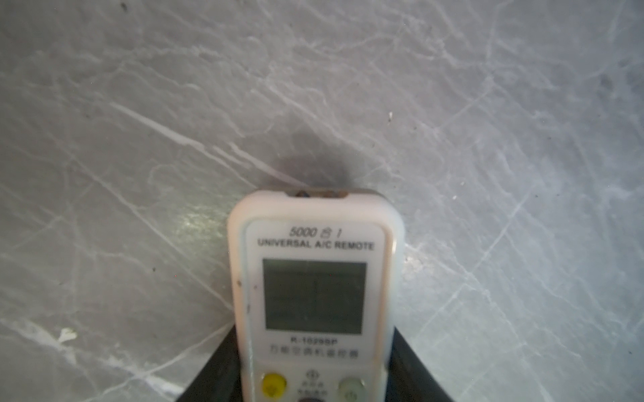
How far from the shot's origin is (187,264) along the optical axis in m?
0.09

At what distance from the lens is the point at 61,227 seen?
84mm

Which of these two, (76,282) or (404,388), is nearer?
(404,388)

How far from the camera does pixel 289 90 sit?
7.9 cm

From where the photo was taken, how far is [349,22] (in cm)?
7.6

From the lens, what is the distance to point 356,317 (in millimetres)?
66

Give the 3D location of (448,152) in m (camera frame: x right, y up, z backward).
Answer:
(0.052, 0.016, -0.087)

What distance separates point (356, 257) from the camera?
6.2 centimetres

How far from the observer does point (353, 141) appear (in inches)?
3.31

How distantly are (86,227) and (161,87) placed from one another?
5.8 centimetres

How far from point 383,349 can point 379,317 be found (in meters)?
0.01

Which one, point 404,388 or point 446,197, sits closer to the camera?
point 404,388

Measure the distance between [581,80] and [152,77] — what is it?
6.09 inches

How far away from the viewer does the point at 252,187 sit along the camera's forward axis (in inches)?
3.36

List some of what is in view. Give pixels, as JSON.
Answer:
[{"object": "remote control", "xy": [316, 295]}]

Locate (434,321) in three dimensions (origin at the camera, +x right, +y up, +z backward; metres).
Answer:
(0.055, -0.053, -0.103)
